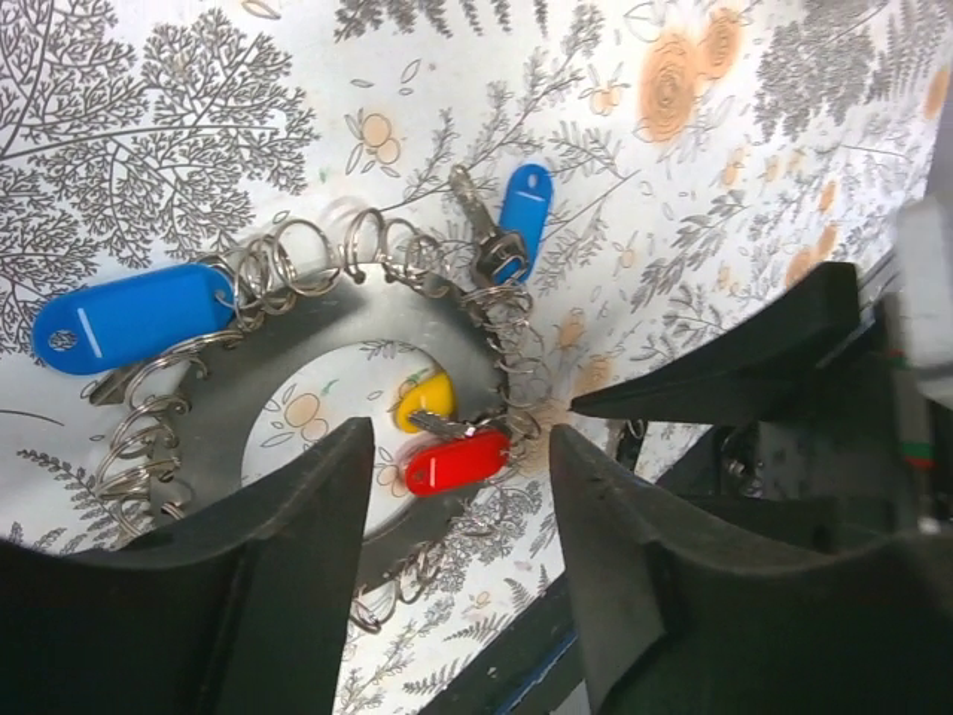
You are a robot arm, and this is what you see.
Query: Going from the bottom of the image toward the top, which do you get to later: the blue tag at (116, 323) or the red-tagged key at (451, 465)?
Result: the blue tag
Query: If this photo were converted to a disparity image with closer points shown lighter, which would be darker, the yellow tag at (432, 395) or the blue tag at (116, 323)?
Result: the yellow tag
Query: After a horizontal flip of the picture, which one should I tell a viewer is the rightmost, the red-tagged key at (451, 465) or the blue tag at (116, 323)?
Result: the blue tag
Query: Would an on-camera flash light the blue tag at (116, 323) more strongly than the red-tagged key at (451, 465)?
Result: yes
Query: Turn the picture upside down. Is the blue tag at (116, 323) now to the right or left of the red-tagged key at (451, 465)?
Result: right
